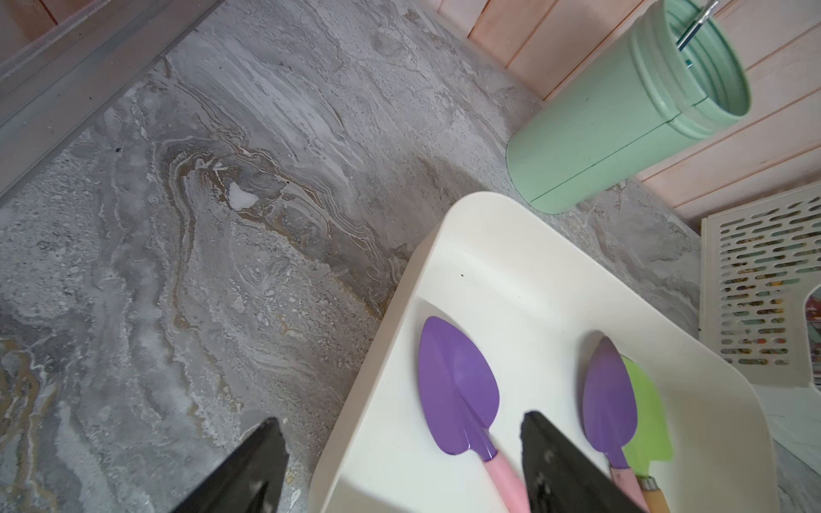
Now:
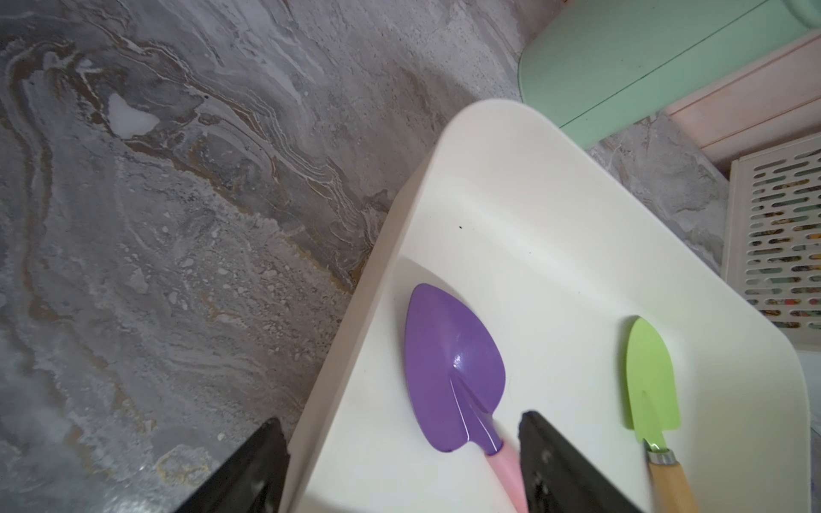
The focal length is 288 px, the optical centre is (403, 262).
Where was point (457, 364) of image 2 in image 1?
[459, 384]
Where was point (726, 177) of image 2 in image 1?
[697, 232]
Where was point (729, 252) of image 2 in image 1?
[705, 297]
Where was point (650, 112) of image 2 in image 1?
[604, 187]
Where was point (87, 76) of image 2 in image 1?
[219, 172]
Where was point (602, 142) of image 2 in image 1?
[578, 206]
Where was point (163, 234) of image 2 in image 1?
[256, 272]
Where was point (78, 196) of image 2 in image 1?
[208, 247]
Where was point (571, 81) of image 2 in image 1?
[543, 165]
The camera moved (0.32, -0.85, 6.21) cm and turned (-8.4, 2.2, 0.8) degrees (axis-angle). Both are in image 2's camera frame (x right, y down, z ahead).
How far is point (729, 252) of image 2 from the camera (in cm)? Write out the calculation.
Match in image 1: (705, 297)
Lens distortion: small
Without the rotation = (705, 297) rotated by (8.4, -2.2, -0.8) degrees = (681, 250)
Shift in x = 681 − 729 = -48 px
Pixels from centre = 681 − 403 = 278 px
Depth = (focal length × move right − pixels from centre × move ahead) / shift = (288 × 0.32 − 278 × 6.21) / (-48) = (92.16 − 1726.38) / (-48) = -1634.22 / (-48) = 34.0 cm
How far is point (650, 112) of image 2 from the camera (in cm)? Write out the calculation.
Match in image 1: (604, 187)
Lens distortion: small, but non-square pixels can throw off triangulation
Estimated depth ≈ 20.4 cm
